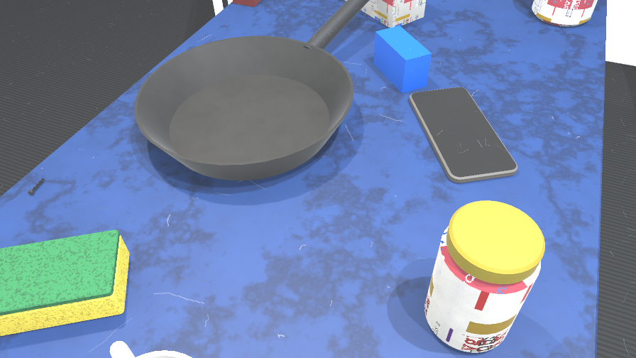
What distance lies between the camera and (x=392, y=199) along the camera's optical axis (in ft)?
1.57

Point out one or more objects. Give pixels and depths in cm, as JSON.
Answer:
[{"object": "pan", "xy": [248, 102], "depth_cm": 58.9}, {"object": "phone", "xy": [461, 136], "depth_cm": 52.9}, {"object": "jar", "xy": [483, 274], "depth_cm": 29.7}, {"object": "sponge", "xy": [62, 281], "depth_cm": 37.9}]

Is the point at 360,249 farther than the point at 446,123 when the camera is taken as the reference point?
No

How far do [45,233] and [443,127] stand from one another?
42.1cm

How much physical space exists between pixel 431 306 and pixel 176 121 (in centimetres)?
36.1

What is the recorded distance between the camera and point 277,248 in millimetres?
439

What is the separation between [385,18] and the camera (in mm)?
716

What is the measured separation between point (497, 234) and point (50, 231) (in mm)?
398

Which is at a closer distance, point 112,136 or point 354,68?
point 112,136

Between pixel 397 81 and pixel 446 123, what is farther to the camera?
pixel 397 81

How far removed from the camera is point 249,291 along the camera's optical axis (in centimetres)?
40.8

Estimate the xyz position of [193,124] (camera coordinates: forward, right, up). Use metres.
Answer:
(0.562, -0.144, 0.063)

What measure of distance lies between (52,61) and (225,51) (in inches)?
61.67

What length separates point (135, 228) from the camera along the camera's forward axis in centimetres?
46.0

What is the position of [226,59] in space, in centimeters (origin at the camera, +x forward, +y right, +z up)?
(62.1, -11.7, 15.3)

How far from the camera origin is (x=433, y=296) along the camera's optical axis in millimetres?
355

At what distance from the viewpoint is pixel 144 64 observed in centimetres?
183.4

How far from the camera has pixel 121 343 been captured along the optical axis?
0.968 ft
